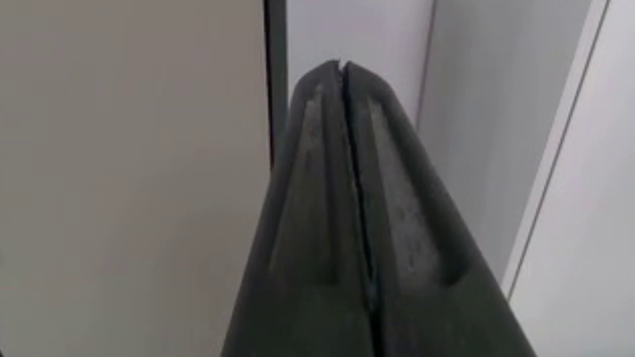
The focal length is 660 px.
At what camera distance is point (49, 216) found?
452 millimetres

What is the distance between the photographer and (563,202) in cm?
47.4

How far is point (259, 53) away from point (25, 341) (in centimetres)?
34.0

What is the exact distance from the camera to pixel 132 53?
0.37m

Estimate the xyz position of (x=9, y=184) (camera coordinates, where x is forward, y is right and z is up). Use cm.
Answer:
(42.8, -20.4, -0.4)

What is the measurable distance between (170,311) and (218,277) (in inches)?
2.31

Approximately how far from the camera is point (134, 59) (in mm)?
372

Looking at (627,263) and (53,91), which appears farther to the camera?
(627,263)

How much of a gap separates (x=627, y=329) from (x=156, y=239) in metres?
0.42

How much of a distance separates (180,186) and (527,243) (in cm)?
25.9

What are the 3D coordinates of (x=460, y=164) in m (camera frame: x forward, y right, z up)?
(0.613, 0.131, 0.014)

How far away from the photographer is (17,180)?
426 mm

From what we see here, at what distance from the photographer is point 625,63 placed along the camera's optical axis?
39.3 centimetres

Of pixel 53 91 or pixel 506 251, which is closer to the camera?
pixel 53 91

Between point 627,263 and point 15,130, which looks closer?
point 15,130

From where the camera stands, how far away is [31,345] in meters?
0.55

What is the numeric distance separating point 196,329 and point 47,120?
0.783ft

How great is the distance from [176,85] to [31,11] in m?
0.09

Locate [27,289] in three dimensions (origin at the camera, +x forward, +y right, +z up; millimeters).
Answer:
(502, -222, -84)

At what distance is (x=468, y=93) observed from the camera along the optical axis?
566 millimetres

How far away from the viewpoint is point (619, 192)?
47.4 cm
